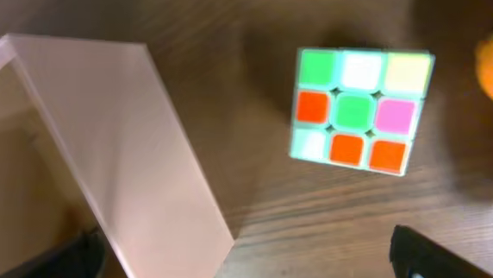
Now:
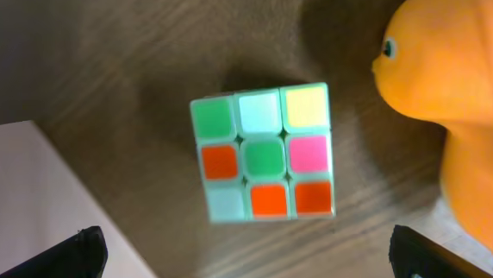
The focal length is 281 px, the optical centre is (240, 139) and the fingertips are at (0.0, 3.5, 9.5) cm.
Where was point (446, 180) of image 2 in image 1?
out of view
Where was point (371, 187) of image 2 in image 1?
[436, 169]
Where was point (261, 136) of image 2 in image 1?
[357, 92]
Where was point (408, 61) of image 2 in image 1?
out of view
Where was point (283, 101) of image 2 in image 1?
[387, 64]
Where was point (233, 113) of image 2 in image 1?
[337, 66]
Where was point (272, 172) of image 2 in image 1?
[357, 125]
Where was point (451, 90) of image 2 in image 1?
out of view
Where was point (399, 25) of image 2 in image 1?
out of view
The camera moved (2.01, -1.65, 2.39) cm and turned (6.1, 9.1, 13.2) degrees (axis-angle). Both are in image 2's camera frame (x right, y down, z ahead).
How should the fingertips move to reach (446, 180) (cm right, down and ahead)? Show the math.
In image 1: out of view, so can't triangulate
Depth ≈ 13.6 cm
Right of the camera = (x - centre x) * depth / focal length = (446 - 240) * 13.6 / 281 = 10.0 cm
Down from the camera = (y - centre y) * depth / focal length = (180 - 139) * 13.6 / 281 = 2.0 cm
From the fingertips = (right, down, depth) - fingertips = (10.0, 2.0, 13.6) - (0.0, 3.5, 9.5) = (10.0, -1.5, 4.1) cm
Would closing now pinch that exact spot? no
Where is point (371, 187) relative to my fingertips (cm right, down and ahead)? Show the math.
In image 1: (436, 169)
Lens distortion: small
With the camera's turn undone = (436, 169) rotated by (-6.1, -9.1, -13.2) degrees = (382, 158)
Disparity in y = 158 - 187 = -29 px
Pixels from centre = 158 - 139 = 19 px
Depth = (focal length * move down - pixels from centre * move ahead) / disparity = (281 * (-1.65) - 19 * 2.39) / (-29) = (-463.65 - 45.41) / (-29) = -509.06 / (-29) = 17.6 cm
Right of the camera = (x - centre x) * depth / focal length = (371 - 240) * 17.6 / 281 = 8.2 cm
Down from the camera = (y - centre y) * depth / focal length = (187 - 139) * 17.6 / 281 = 3.0 cm
From the fingertips = (right, down, depth) - fingertips = (8.2, 3.0, 17.6) - (0.0, 3.5, 9.5) = (8.2, -0.5, 8.1) cm
Would closing now pinch that exact spot? no
